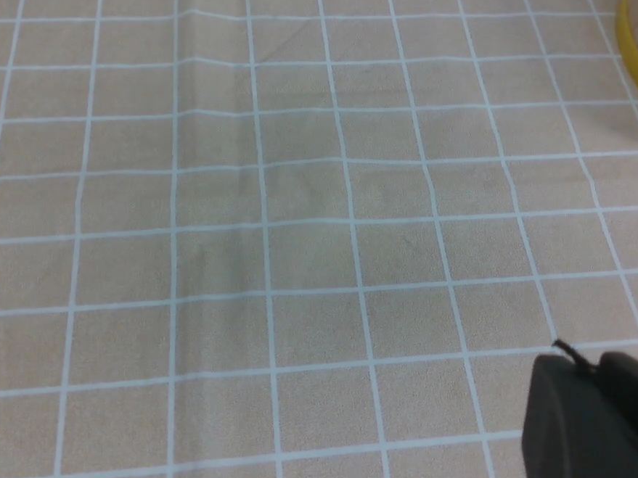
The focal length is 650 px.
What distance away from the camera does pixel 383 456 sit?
290 millimetres

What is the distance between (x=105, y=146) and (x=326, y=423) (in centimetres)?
19.2

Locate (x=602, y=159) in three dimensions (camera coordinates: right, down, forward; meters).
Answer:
(0.164, -0.046, 0.379)

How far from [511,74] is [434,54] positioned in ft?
0.162

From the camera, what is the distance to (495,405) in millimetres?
303

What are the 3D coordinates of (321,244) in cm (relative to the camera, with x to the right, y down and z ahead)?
(0.1, 0.3, 33.9)

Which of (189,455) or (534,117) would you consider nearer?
(189,455)

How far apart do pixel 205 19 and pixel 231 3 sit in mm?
22

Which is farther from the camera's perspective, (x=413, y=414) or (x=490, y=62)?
(x=490, y=62)

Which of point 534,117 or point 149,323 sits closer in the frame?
point 149,323

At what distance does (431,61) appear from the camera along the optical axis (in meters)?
0.409

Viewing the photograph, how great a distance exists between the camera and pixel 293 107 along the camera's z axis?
1.256 feet

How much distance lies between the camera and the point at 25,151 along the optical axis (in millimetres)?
357

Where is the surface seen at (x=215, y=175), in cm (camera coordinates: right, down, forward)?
(-5.6, -3.4, 35.5)

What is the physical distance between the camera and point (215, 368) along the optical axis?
0.303m

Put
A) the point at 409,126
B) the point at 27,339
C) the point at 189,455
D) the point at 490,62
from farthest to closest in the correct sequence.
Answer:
the point at 490,62 > the point at 409,126 > the point at 27,339 > the point at 189,455

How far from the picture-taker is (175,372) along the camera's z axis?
0.302 metres

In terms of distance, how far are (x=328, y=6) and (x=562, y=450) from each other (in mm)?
382

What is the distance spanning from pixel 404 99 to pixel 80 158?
188 millimetres

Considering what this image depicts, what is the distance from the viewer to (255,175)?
35.7 centimetres

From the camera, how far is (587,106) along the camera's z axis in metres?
0.398

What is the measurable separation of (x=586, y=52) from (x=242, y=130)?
22.9 cm

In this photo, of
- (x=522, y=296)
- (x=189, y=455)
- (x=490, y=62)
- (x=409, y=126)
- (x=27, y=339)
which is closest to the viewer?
(x=189, y=455)
